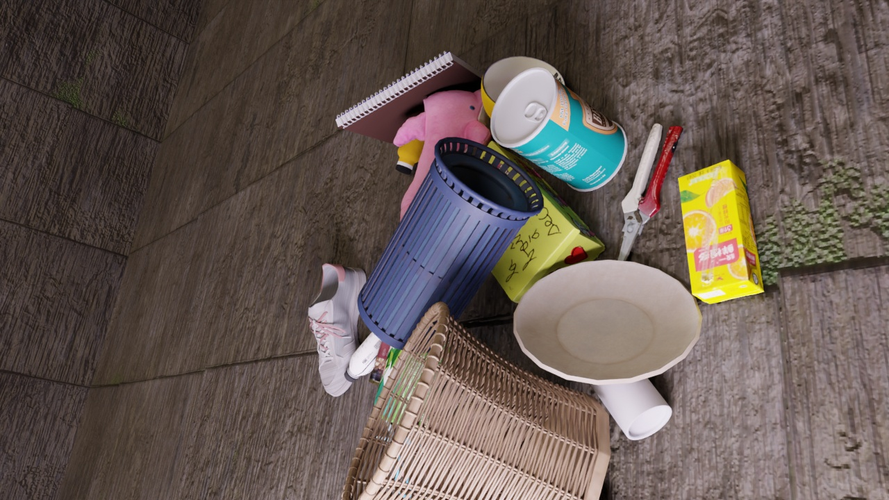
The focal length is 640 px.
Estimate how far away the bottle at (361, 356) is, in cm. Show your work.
Opposite edges: (379, 339), (350, 377)
True size: about 7.8 cm
Apparent size = sqrt((379 - 350)^2 + (377 - 339)^2) = 48 px
Depth = focal length * true size / apparent size = 640 * 7.8 / 48 = 104.0 cm
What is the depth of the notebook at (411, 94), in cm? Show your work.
Opposite edges: (353, 132), (468, 65)
True size: about 20.9 cm
Apparent size = sqrt((468 - 353)^2 + (132 - 65)^2) = 133 px
Depth = focal length * true size / apparent size = 640 * 20.9 / 133 = 100.6 cm
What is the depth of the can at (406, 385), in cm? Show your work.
Opposite edges: (422, 354), (388, 429)
True size: about 11.7 cm
Apparent size = sqrt((422 - 388)^2 + (429 - 354)^2) = 82 px
Depth = focal length * true size / apparent size = 640 * 11.7 / 82 = 91.3 cm
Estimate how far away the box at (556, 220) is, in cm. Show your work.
Opposite edges: (488, 144), (592, 260)
True size: about 20.6 cm
Apparent size = sqrt((592 - 488)^2 + (260 - 144)^2) = 156 px
Depth = focal length * true size / apparent size = 640 * 20.6 / 156 = 84.5 cm
